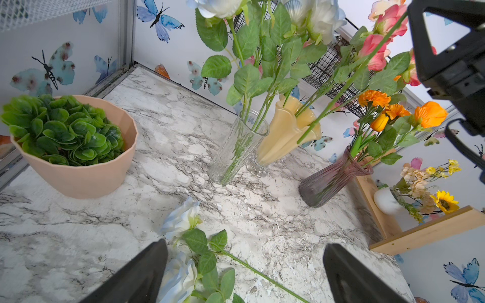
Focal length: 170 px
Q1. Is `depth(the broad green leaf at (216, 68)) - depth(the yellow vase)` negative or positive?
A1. Negative

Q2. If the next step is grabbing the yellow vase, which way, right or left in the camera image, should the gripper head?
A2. Right

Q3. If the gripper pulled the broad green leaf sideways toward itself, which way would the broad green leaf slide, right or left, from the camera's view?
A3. Right

